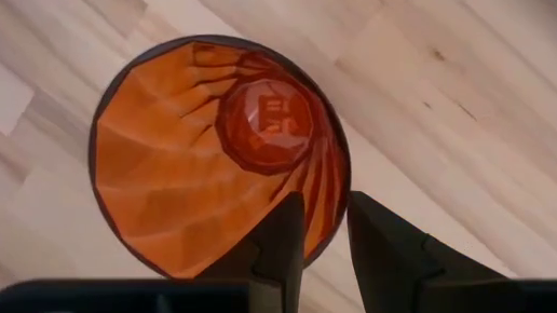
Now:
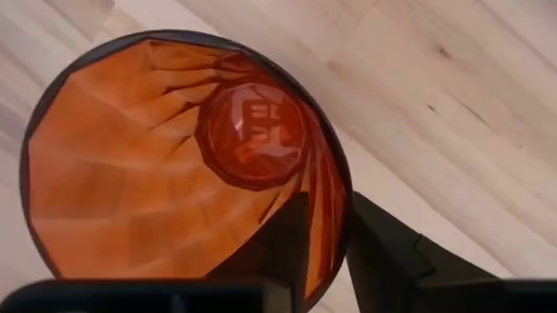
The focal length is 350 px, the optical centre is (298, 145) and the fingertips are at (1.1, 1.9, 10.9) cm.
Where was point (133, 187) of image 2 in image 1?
[167, 166]
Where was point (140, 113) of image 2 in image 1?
[175, 104]
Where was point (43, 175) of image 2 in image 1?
[106, 148]
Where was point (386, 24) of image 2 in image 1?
[389, 29]
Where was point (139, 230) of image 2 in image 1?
[169, 202]
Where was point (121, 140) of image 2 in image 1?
[159, 126]
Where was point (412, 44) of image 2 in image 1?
[411, 47]
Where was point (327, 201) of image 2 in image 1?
[329, 186]
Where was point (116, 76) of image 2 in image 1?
[162, 71]
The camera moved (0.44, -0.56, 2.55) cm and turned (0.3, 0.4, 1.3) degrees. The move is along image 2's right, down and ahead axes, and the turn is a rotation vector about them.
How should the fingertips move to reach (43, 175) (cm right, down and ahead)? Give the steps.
Match in image 1: (106, 148)
Lens distortion: small
Without the rotation = (106, 148) rotated by (-0.3, -0.4, -1.3) degrees = (103, 154)
Parallax in x = 103 − 43 = 60 px
Pixels from centre = 103 − 298 = -195 px
Depth = (focal length × move right − pixels from centre × move ahead) ÷ parallax = (350 × 0.44 − (-195) × 2.55) ÷ 60 = (154 − (-497.25)) ÷ 60 = 651.25 ÷ 60 = 10.9 cm
Right of the camera = (x − centre x) × depth ÷ focal length = (43 − 298) × 10.9 ÷ 350 = -7.9 cm
Down from the camera = (y − centre y) × depth ÷ focal length = (175 − 145) × 10.9 ÷ 350 = 0.9 cm
From the fingertips = (right, down, depth) − fingertips = (-7.9, 0.9, 10.9) − (1.1, 1.9, 10.9) = (-9.0, -1.0, 0.0) cm
Between the fingers? no
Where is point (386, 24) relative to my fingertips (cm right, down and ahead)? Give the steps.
Match in image 1: (389, 29)
Lens distortion: small
Without the rotation = (389, 29) rotated by (-0.3, -0.4, -1.3) degrees = (384, 29)
Parallax in y = 29 − 24 = 5 px, too small to triangulate
Depth by eye ≈ 18.9 cm
Right of the camera = (x − centre x) × depth ÷ focal length = (386 − 298) × 18.9 ÷ 350 = 4.8 cm
Down from the camera = (y − centre y) × depth ÷ focal length = (24 − 145) × 18.9 ÷ 350 = -6.5 cm
From the fingertips = (right, down, depth) − fingertips = (4.8, -6.5, 18.9) − (1.1, 1.9, 10.9) = (3.7, -8.4, 8.0) cm
Between the fingers? no
